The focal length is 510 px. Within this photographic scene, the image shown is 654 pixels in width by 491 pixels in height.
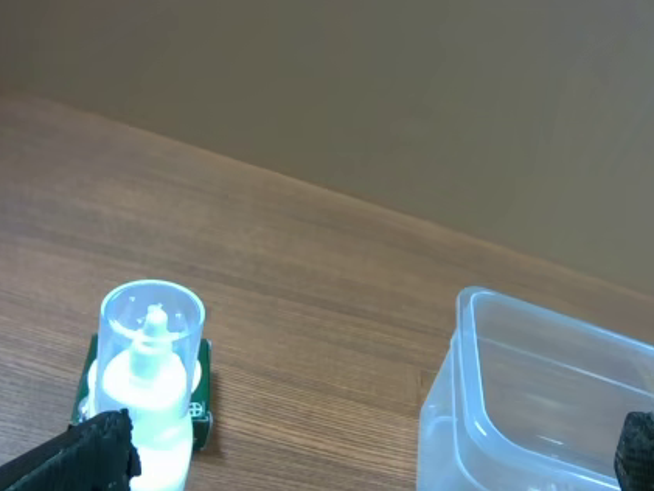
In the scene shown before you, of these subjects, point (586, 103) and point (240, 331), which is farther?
point (586, 103)

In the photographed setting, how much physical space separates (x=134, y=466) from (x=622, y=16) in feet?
1.896

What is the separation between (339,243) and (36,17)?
40.6cm

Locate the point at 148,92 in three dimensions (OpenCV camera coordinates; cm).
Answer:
(-19.9, -17.3, 59.6)

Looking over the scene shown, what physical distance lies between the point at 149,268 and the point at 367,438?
0.692 feet

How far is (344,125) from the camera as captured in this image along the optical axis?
581 mm

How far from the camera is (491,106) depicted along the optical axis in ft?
1.793

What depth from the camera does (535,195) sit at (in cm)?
58.8

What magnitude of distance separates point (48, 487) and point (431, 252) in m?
0.504

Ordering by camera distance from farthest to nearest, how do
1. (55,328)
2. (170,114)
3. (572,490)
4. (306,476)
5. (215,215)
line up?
(170,114) > (215,215) > (55,328) > (306,476) > (572,490)

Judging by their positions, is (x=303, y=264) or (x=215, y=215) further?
(x=215, y=215)

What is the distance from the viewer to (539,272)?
589 millimetres

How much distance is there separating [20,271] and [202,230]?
145 mm

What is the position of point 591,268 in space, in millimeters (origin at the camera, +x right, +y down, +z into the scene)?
(344, 29, 623)

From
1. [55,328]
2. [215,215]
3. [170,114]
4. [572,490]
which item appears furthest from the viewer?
[170,114]

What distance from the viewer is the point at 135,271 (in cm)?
39.4

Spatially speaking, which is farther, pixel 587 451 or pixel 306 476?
pixel 587 451

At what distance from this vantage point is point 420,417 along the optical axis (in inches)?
13.28

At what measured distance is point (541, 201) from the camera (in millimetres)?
590

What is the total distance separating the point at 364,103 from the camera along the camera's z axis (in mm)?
566

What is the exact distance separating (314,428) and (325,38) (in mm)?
403

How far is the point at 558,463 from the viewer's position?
0.204m

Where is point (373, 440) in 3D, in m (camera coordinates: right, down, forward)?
(0.030, 0.122, 0.310)
